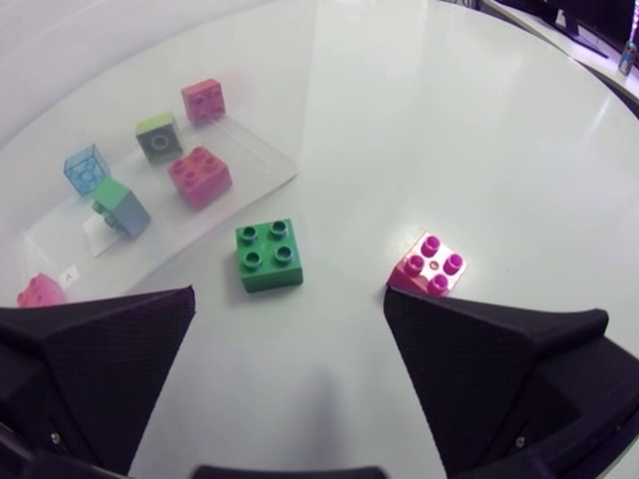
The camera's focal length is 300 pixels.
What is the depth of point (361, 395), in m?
0.125
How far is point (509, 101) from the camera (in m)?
0.270
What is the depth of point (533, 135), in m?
0.233
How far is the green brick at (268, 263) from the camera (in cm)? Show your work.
Physical size ≈ 3.5 cm
Edges: (262, 224), (273, 287)
Size in the image = sqrt((273 - 262)^2 + (287 - 224)^2) = 64 px
Distance from the camera = focal length * physical size / size in the image = 300 * 3.5 / 64 = 16.4 cm
